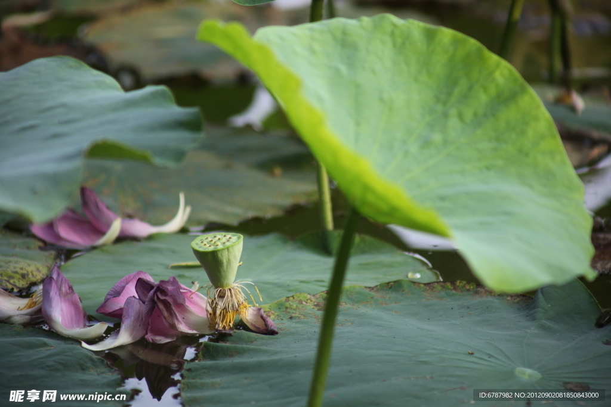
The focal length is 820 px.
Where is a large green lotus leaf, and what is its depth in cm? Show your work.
Pixel: (430, 140)
Edges: (207, 21), (592, 249)
Size in pixels = sqrt((592 - 207)**2 + (249 - 21)**2) = 447 px
Real size ~ 31.1 cm
Distance = focal length * real size / size in pixels = 820 * 31.1 / 447 = 57.1 cm
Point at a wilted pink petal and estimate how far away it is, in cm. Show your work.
Pixel: (66, 308)
Edges: (46, 279), (86, 338)
Size in pixels = sqrt((86 - 46)**2 + (338 - 279)**2) = 71 px
Real size ~ 6.0 cm
Distance = focal length * real size / size in pixels = 820 * 6.0 / 71 = 69.3 cm
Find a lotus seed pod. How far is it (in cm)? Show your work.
Pixel: (219, 256)
Edges: (213, 233), (226, 288)
Size in pixels = sqrt((226 - 213)**2 + (288 - 233)**2) = 57 px
Real size ~ 4.6 cm
Distance = focal length * real size / size in pixels = 820 * 4.6 / 57 = 66.2 cm
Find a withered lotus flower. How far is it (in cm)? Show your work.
Pixel: (152, 311)
Edges: (97, 311), (206, 306)
Size in pixels = sqrt((206 - 97)**2 + (311 - 306)**2) = 109 px
Real size ~ 9.2 cm
Distance = focal length * real size / size in pixels = 820 * 9.2 / 109 = 69.2 cm
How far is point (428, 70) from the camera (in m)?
0.606
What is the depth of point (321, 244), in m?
0.879
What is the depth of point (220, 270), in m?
0.680
